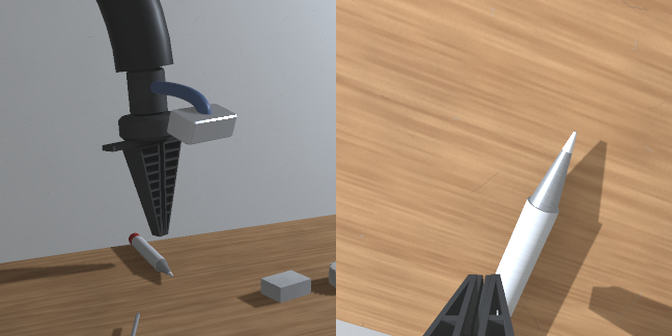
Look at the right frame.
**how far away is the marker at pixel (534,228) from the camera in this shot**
Close to 0.154 m.

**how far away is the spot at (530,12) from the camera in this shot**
Close to 0.144 m.

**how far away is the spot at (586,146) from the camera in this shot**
Close to 0.156 m.

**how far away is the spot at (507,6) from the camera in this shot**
Close to 0.144 m.

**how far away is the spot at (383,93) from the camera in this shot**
Close to 0.161 m.

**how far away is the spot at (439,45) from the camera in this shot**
Close to 0.152 m.

